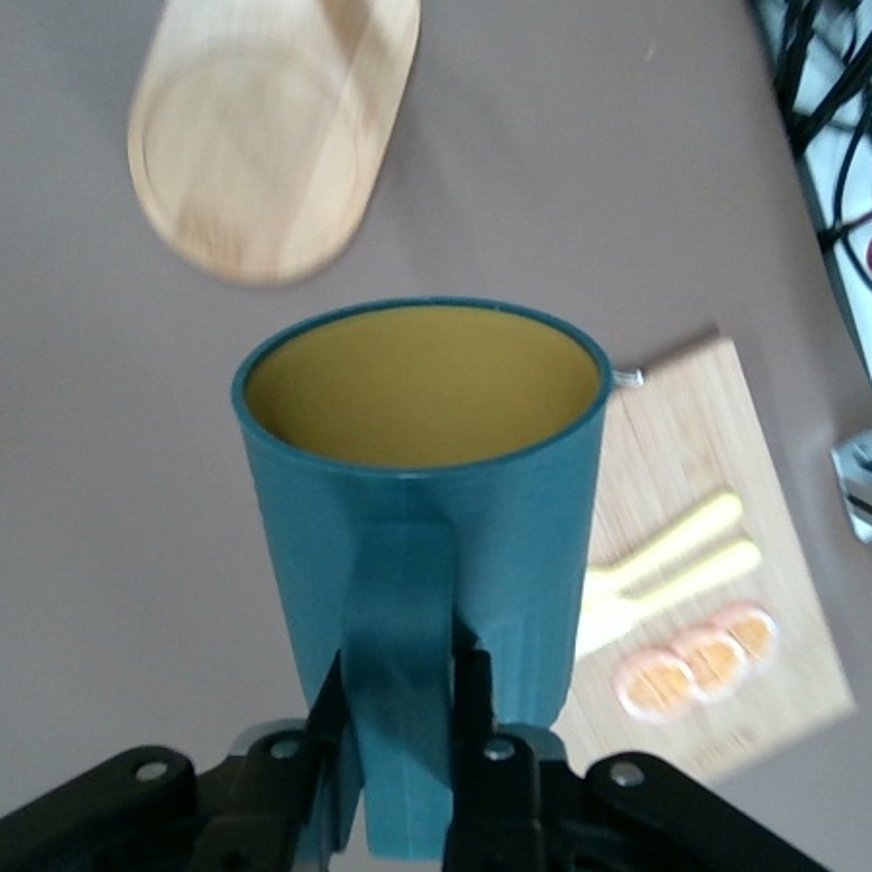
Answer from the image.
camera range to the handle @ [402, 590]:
4.7 inches
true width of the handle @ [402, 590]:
0.7 inches
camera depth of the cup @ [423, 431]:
8.1 inches
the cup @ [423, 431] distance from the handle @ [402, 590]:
3.5 inches
